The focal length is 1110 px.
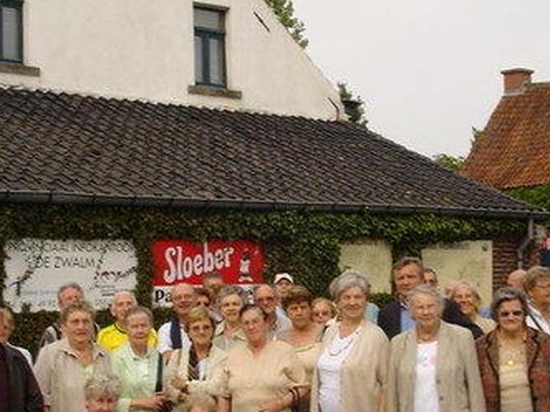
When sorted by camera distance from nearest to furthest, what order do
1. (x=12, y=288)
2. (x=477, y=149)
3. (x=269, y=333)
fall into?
1. (x=269, y=333)
2. (x=12, y=288)
3. (x=477, y=149)

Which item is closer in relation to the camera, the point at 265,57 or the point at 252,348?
the point at 252,348

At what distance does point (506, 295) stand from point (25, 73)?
1047 cm

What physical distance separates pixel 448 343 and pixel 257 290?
1.93 metres

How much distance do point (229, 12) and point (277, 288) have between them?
10300mm

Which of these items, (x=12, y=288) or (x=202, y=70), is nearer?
(x=12, y=288)

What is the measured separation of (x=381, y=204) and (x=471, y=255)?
2255 millimetres

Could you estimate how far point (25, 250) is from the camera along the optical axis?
12.2 metres

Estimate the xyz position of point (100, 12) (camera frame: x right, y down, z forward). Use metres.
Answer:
(-2.75, -3.04, 17.34)

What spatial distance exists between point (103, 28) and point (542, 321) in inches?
430

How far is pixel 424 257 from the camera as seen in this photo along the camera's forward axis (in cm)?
1652

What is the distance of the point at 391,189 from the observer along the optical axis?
16453mm

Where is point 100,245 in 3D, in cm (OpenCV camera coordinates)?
(-205, 47, 1289)

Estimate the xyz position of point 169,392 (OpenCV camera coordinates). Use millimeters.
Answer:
(-749, 1334, 7846)

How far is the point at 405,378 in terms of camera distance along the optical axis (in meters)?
7.42

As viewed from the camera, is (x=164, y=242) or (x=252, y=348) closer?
(x=252, y=348)

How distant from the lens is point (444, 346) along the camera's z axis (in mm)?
7396

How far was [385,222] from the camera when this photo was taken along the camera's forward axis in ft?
51.6

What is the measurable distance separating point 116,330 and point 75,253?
14.1 ft

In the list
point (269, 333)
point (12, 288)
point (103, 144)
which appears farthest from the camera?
point (103, 144)

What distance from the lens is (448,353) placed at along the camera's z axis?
7365mm

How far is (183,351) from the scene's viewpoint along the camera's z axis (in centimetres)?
804

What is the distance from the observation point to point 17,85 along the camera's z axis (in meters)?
16.1
